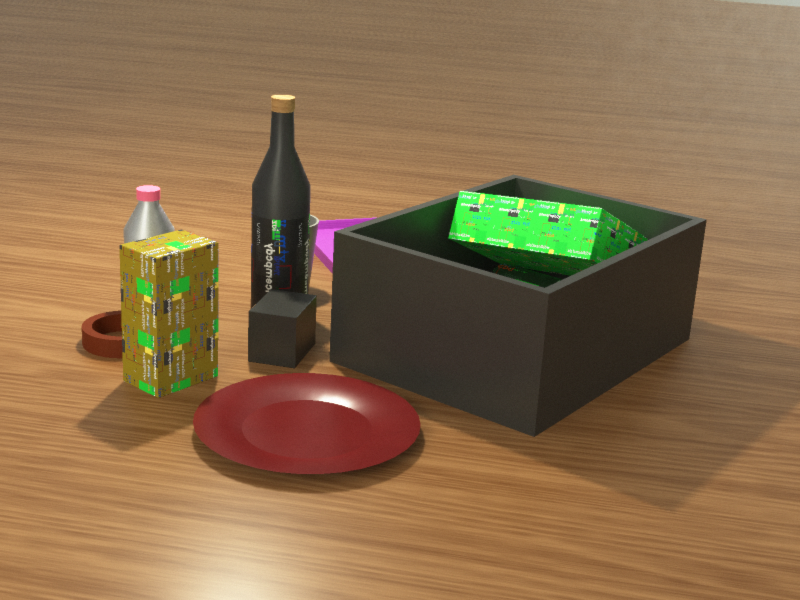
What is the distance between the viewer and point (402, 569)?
1.102 m

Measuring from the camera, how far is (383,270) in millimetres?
1438

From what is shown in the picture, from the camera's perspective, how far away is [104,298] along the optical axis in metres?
1.693

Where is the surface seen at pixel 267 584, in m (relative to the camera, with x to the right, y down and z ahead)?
(-0.115, 0.248, 1.069)

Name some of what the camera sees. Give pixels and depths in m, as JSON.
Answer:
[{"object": "plate", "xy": [306, 423], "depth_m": 1.356}, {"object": "box", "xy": [282, 328], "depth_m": 1.489}]

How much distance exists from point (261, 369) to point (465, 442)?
0.295 metres

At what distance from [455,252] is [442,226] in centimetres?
5.7

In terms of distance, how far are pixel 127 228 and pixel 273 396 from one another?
0.331m

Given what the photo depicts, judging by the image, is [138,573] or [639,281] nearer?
[138,573]

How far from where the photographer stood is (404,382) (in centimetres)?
146.2

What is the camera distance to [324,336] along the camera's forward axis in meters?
1.606

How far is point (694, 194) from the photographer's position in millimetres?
2384

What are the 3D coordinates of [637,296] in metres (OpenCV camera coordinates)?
(0.289, -0.004, 1.491)

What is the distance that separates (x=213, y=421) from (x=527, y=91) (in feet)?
7.083

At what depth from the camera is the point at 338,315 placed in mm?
1501

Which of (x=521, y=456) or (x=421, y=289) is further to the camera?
(x=421, y=289)

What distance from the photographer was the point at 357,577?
1086 mm
